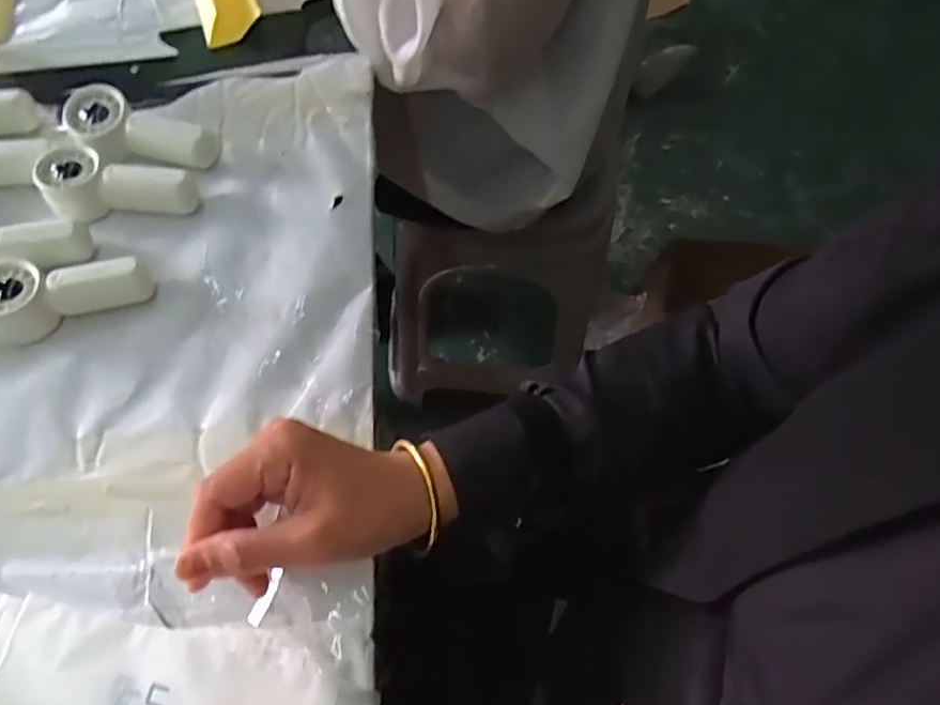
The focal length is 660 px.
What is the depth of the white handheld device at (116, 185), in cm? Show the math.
Endpoints: (32, 172), (196, 210)
Physical span ≈ 12.2 cm
Apparent span = √((196 − 32)² + (210 − 172)²) = 168 px
Distance = focal length × physical span / apparent span = 660 × 12.2 / 168 = 47.9 cm
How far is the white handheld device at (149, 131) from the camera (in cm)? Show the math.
Endpoints: (64, 102), (211, 167)
Physical span ≈ 12.0 cm
Apparent span = √((211 − 64)² + (167 − 102)²) = 161 px
Distance = focal length × physical span / apparent span = 660 × 12.0 / 161 = 49.2 cm
